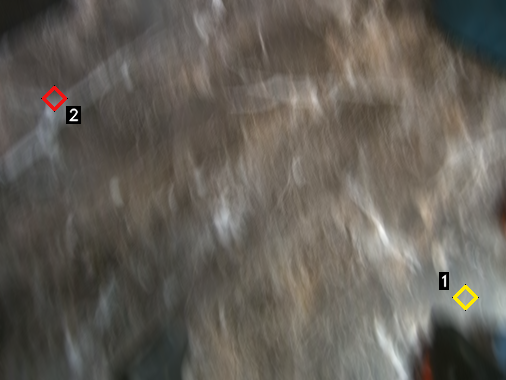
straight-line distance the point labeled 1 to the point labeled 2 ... 0.348 m
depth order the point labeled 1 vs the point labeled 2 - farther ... The point labeled 2
